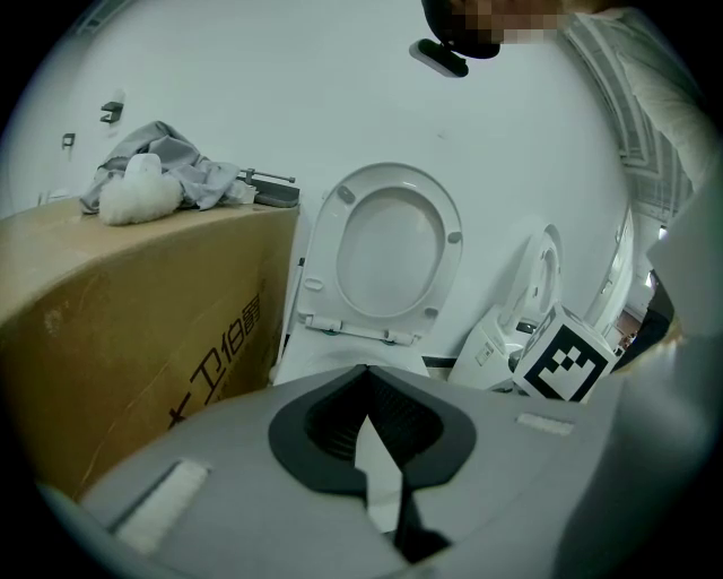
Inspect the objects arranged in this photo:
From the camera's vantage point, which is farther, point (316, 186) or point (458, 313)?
point (458, 313)

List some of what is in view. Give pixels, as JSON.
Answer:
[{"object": "large cardboard box", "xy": [125, 307]}]

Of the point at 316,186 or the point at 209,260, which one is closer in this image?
the point at 209,260

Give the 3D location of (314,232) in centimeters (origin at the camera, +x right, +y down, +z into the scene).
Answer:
(-9.8, -10.9, 32.6)

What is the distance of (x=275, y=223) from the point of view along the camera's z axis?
35.0cm

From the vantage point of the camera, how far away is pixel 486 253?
0.65 m

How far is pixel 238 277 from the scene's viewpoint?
260 millimetres

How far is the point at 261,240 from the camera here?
1.014 feet

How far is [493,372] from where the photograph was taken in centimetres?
59.2

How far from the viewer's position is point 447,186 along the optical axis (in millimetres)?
514

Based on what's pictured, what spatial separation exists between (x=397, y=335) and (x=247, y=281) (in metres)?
0.38

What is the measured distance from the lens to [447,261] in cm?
38.2

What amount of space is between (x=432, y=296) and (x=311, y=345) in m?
0.31

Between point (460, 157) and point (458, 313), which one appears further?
point (458, 313)

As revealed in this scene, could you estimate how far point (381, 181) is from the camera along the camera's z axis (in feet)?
1.01

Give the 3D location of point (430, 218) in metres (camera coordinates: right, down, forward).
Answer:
(0.151, -0.152, 0.354)

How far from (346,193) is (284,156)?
333mm

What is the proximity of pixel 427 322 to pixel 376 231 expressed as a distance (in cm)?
27.1
